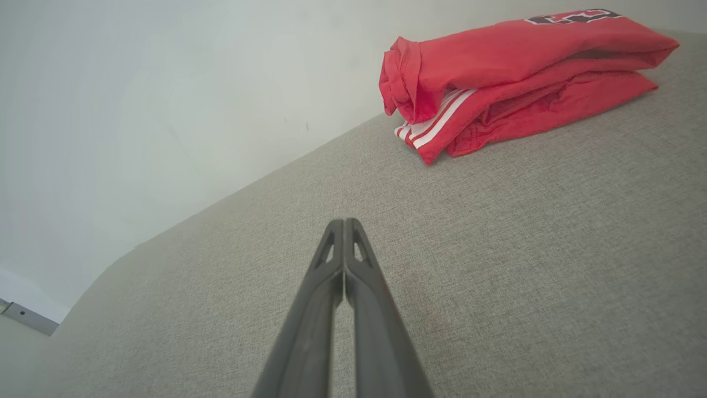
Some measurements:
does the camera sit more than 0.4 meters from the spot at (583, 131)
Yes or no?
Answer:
no
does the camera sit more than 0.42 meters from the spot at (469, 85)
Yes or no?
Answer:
no
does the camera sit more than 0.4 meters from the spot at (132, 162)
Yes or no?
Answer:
yes
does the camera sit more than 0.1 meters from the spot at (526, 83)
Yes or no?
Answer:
yes
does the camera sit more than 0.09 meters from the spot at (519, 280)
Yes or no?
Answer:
yes
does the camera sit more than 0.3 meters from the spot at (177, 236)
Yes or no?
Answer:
yes
